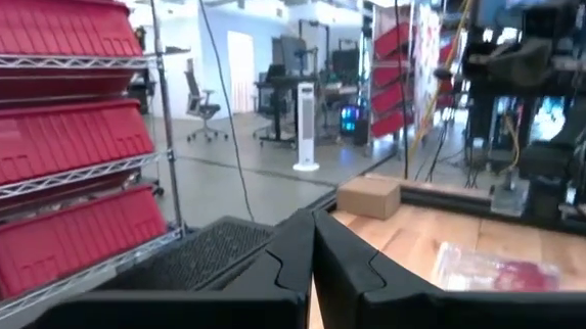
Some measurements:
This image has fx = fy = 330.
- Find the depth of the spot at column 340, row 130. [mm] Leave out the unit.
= 4754
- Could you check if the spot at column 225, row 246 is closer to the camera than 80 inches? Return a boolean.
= true
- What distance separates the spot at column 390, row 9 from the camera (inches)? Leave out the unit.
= 173.5
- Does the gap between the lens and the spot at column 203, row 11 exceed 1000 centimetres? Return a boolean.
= false
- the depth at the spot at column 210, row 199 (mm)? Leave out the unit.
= 2997
